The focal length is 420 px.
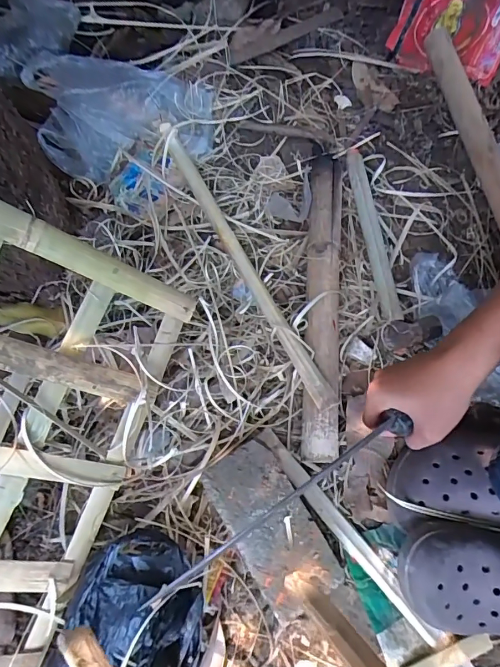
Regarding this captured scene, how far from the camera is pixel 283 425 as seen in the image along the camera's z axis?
531mm

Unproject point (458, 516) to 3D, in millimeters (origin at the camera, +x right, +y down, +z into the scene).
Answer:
(227, 199, 460)

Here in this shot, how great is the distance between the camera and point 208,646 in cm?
44.8

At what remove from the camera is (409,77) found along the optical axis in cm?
70.8

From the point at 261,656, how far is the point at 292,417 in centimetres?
25.9

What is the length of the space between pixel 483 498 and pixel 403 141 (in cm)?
52.8

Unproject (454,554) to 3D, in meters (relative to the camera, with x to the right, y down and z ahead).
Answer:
(0.202, 0.218, 0.417)

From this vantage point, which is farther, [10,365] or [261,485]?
[261,485]

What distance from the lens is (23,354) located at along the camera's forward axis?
1.243ft

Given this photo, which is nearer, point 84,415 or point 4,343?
point 4,343

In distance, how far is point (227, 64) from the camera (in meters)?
0.679

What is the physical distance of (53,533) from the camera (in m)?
0.496

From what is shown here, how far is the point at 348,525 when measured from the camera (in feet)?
1.619

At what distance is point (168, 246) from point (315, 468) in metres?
0.360

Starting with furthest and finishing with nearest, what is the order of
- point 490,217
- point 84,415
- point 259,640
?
point 490,217, point 84,415, point 259,640

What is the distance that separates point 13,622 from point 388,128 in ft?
2.731

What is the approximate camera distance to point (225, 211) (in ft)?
1.996

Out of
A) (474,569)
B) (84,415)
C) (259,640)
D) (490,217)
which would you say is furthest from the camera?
(490,217)

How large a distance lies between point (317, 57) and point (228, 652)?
83.7 centimetres

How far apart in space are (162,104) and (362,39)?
13.69 inches

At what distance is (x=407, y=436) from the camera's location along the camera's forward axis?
1.324ft

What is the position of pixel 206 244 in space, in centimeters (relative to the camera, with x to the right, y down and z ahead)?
(-6.0, -12.2, 58.1)

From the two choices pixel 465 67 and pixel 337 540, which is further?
pixel 465 67
